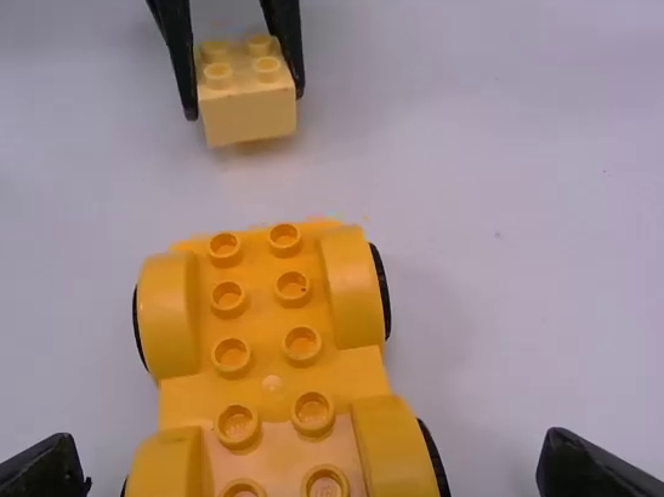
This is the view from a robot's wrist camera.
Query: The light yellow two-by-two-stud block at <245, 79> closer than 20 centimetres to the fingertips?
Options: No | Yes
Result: Yes
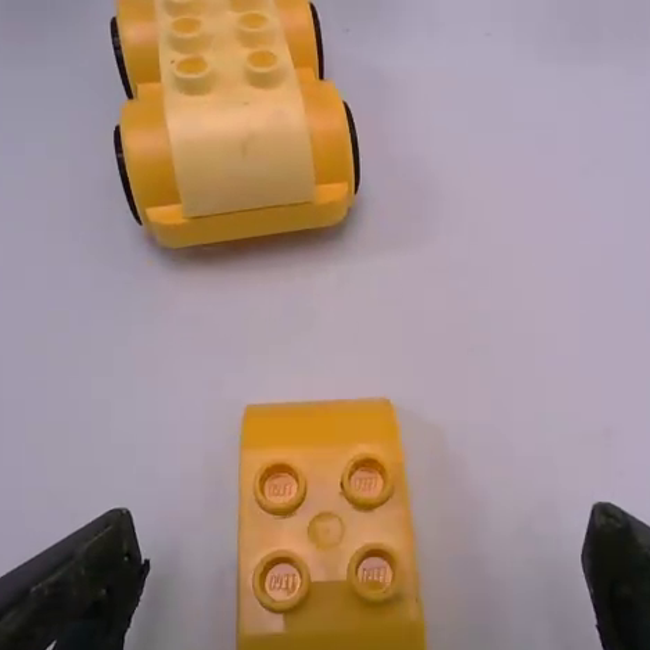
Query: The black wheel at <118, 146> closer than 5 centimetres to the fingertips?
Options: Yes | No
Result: No
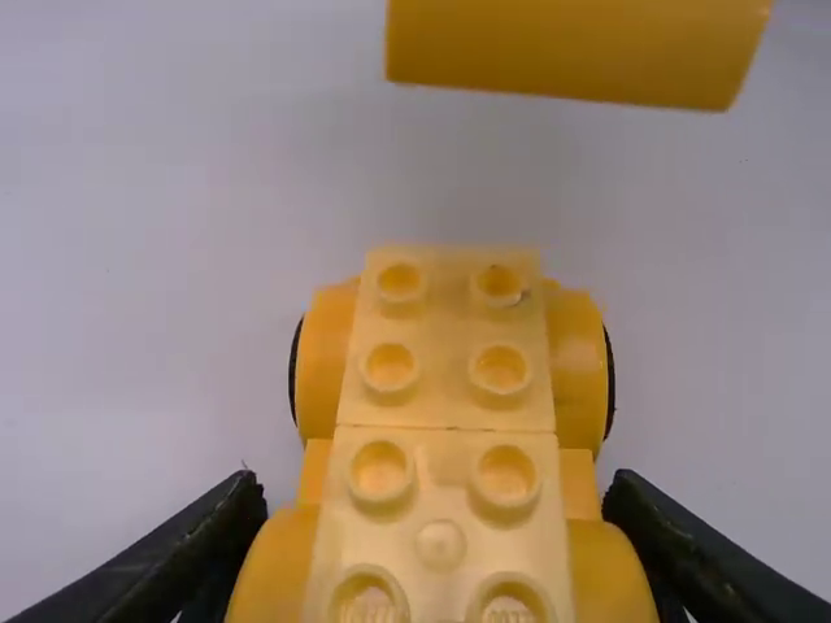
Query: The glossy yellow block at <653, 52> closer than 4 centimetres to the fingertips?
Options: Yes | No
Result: No
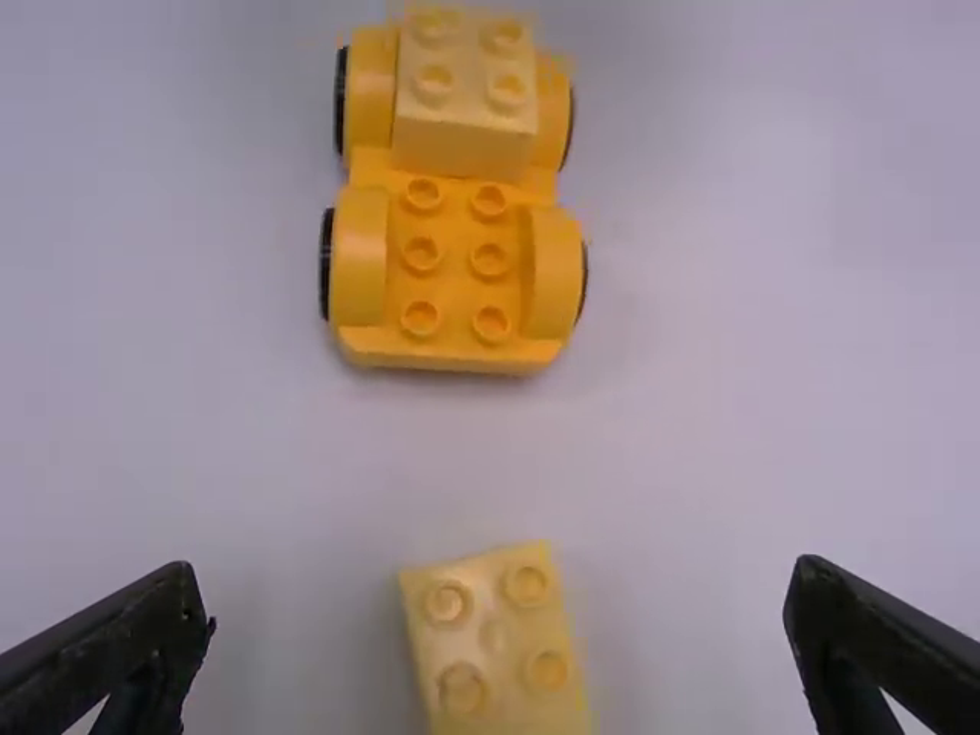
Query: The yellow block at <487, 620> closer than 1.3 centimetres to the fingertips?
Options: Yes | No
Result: No
